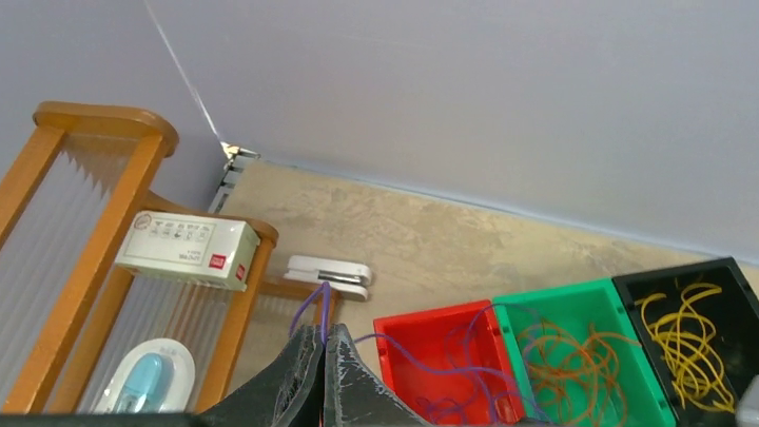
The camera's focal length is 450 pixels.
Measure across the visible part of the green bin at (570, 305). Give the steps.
Real size: about 12.1 cm
Opposite edges: (516, 383), (640, 345)
Apparent size = sqrt((640 - 516)^2 + (383 - 345)^2) = 130 px
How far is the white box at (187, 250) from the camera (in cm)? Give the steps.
Real size: about 5.8 cm
Opposite edges: (182, 279), (194, 215)
Apparent size = sqrt((194 - 182)^2 + (279 - 215)^2) = 65 px
Distance from the camera = focal length * real size / apparent size = 450 * 5.8 / 65 = 40.2 cm
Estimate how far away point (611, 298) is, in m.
0.439
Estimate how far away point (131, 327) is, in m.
0.406
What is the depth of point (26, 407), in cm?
23.3
